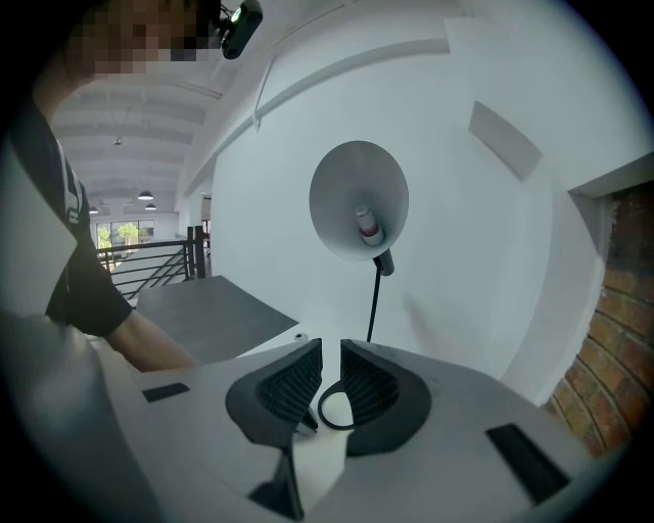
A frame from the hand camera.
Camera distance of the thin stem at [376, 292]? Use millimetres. 334 millimetres
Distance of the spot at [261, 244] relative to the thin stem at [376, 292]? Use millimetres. 765 millimetres
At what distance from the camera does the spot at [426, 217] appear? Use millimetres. 397 millimetres
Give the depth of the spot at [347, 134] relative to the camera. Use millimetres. 495 millimetres
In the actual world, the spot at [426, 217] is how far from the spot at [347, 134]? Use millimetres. 438 millimetres
